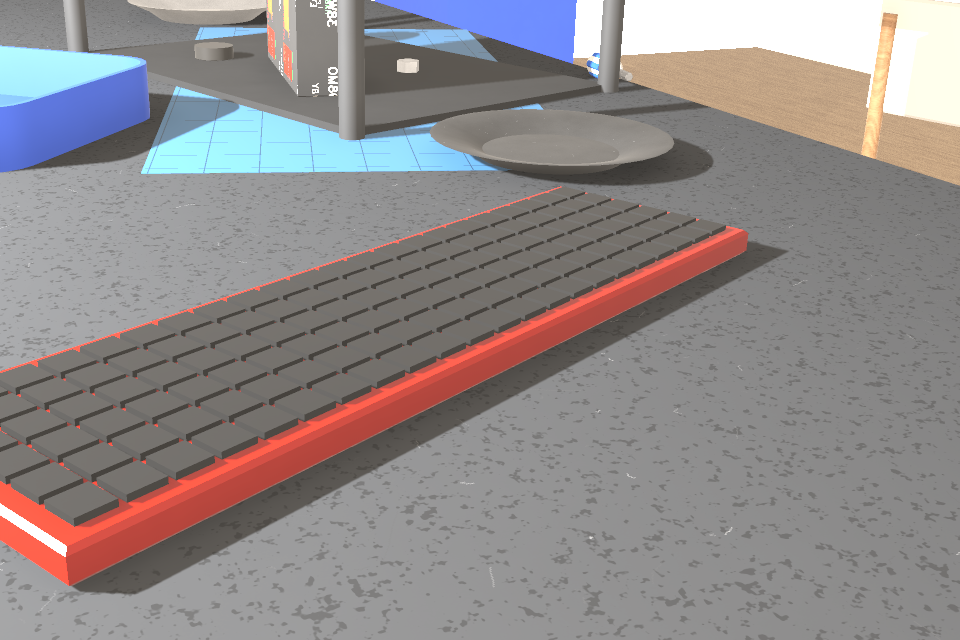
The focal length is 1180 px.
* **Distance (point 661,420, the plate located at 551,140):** 45.6 cm
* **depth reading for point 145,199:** 73.1 cm
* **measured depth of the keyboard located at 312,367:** 46.7 cm
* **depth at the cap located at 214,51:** 114.3 cm
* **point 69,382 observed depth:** 45.3 cm
